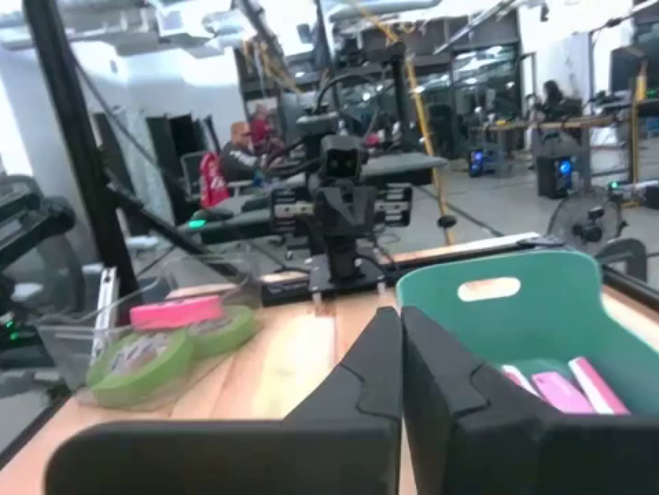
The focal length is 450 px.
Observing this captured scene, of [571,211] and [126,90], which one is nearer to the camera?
[571,211]

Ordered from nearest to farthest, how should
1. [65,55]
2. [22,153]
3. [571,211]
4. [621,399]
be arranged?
[621,399] < [65,55] < [571,211] < [22,153]

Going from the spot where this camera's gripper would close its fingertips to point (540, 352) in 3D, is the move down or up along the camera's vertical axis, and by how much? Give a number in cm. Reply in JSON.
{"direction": "down", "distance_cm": 8.6}

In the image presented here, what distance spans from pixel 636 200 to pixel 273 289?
4.491m

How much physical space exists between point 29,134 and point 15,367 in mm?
3997

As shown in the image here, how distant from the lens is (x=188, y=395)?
0.521m

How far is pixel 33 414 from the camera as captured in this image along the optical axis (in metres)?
0.543

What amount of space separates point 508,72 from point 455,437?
622.6 cm

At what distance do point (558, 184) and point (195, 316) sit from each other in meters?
5.354

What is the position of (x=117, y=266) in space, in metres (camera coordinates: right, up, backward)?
(-0.336, -0.030, -0.729)

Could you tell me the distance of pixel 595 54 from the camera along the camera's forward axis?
487.2 centimetres

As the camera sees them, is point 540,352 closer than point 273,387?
Yes

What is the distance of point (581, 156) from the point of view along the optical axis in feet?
15.940

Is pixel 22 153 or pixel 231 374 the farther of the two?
pixel 22 153

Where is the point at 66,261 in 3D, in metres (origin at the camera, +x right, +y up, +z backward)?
(-1.182, -0.066, -2.073)

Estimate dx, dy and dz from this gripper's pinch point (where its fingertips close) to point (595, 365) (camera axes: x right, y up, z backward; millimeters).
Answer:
(223, -87, -275)

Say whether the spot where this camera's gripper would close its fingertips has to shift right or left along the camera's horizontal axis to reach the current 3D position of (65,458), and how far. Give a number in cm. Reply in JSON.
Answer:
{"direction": "left", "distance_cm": 3.8}

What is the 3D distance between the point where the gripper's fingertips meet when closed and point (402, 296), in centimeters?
31.1

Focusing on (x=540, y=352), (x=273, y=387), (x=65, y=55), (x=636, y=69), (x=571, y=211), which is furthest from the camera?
(x=636, y=69)

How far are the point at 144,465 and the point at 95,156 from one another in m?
0.756

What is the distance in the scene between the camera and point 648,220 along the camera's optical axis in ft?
12.027

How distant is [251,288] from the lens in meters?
0.690

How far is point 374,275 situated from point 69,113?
0.520m

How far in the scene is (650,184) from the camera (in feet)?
12.984

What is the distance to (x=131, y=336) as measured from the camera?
1.900ft

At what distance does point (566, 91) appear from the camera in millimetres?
5120

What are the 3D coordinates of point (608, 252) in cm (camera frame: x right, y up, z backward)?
(41.6, -0.7, -63.1)
